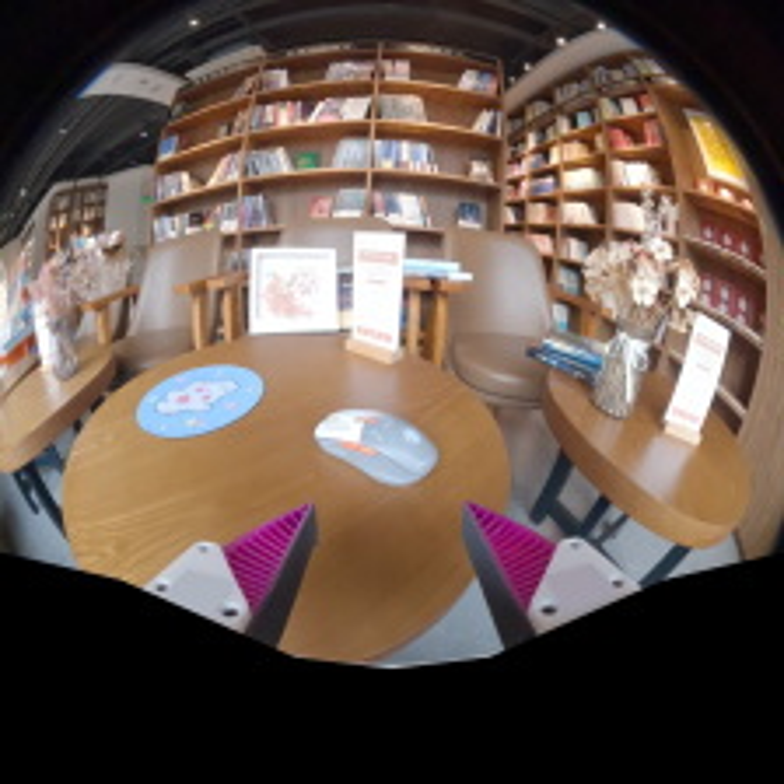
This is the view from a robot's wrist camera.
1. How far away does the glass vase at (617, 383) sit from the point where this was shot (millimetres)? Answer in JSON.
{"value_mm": 380}
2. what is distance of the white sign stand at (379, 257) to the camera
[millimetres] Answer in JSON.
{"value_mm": 466}
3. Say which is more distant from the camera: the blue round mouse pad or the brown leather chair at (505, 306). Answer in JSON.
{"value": "brown leather chair"}
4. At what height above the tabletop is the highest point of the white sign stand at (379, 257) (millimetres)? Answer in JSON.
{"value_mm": 206}
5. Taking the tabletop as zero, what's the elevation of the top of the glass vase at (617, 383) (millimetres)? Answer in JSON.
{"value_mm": 145}
